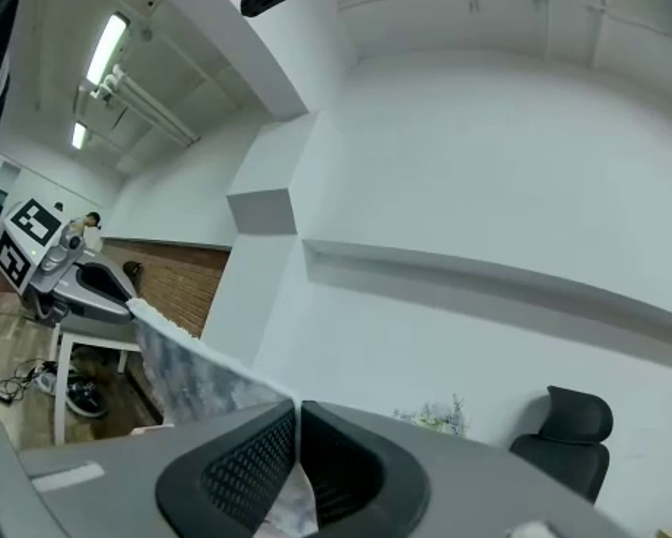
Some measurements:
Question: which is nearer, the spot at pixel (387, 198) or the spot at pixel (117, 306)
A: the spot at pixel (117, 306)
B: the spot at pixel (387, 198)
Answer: A

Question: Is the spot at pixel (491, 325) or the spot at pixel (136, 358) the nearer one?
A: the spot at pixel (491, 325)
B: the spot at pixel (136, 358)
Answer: A

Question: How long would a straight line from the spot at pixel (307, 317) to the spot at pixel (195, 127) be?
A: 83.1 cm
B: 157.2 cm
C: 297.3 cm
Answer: C

